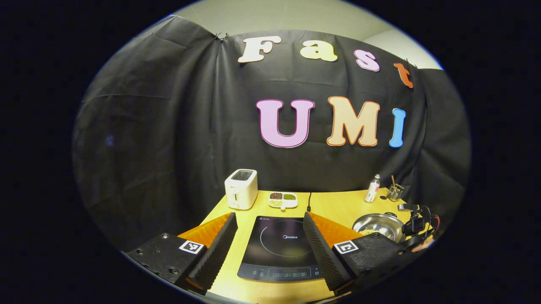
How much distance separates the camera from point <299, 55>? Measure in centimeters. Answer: 60.4 cm
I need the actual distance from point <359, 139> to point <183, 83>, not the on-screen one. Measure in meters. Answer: 1.040 m
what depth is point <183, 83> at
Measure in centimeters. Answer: 51.9 cm
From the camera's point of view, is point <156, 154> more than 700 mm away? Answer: No
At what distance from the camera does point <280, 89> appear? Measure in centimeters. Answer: 67.7 cm
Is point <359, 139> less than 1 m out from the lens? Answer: Yes
